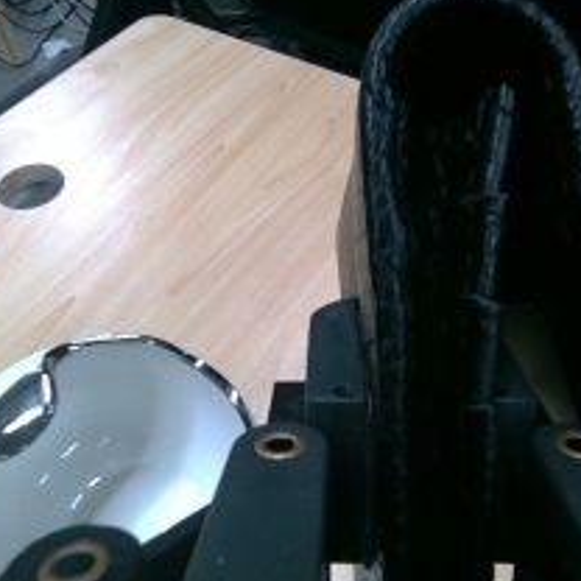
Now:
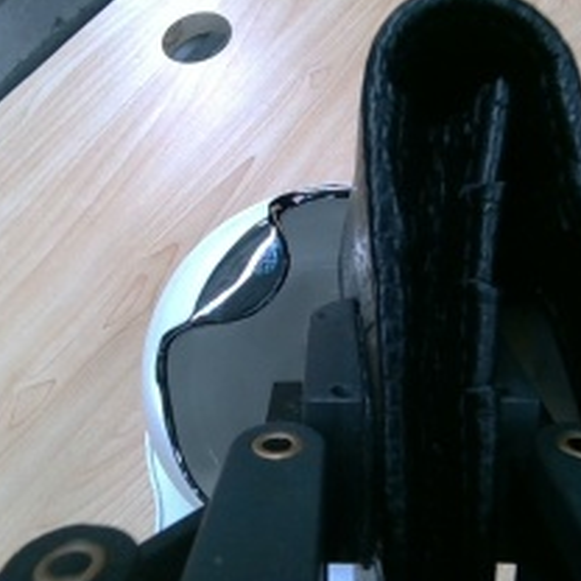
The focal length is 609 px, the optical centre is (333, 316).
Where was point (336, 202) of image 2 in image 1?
[106, 349]
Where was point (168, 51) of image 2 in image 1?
[2, 197]
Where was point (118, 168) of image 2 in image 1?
out of view
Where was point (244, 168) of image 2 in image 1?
[65, 307]
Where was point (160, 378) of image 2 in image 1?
out of view
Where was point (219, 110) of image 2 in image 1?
[45, 253]
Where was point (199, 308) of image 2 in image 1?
out of view
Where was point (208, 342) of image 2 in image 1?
out of view
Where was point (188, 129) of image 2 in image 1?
[13, 271]
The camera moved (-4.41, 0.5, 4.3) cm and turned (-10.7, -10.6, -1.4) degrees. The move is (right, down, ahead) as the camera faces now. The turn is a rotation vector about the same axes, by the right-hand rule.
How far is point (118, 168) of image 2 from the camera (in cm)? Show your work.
In image 1: out of view, so can't triangulate
Depth ~ 37.3 cm
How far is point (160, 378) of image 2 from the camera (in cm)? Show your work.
In image 1: out of view, so can't triangulate
Depth ~ 19.3 cm
